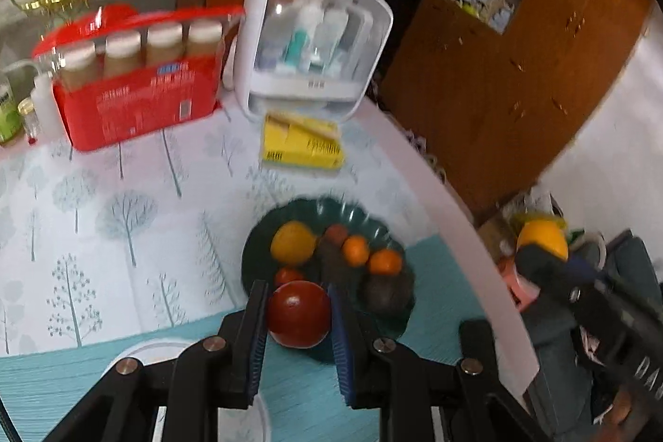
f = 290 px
depth from camera for the avocado
I need it in centimeters. 32.6 centimetres
Which has the lower depth value, the red tomato or the yellow citrus? The red tomato
Which object, the yellow tissue pack or the wooden cabinet, has more distance to the camera? The wooden cabinet
How wide should I open the fingers to get around the yellow tissue pack? I need it in centimeters. 7.9 centimetres
How wide is the yellow citrus from the gripper's point of view? I need it in centimeters. 5.4 centimetres
I'd like the distance from the camera to the dark green scalloped plate. I need it in centimeters. 37.8 centimetres
